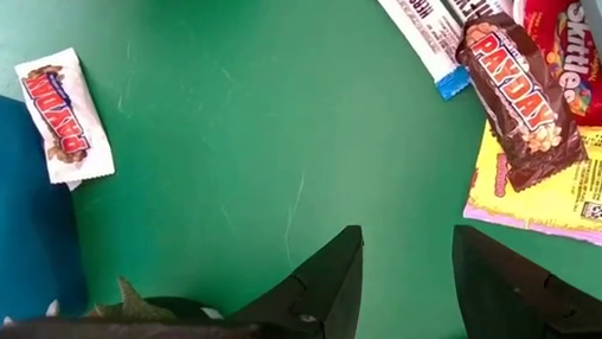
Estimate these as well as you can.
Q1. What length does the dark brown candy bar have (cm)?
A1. about 9.2 cm

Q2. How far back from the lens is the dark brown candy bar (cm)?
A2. about 19.3 cm

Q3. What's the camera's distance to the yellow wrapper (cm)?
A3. about 21.4 cm

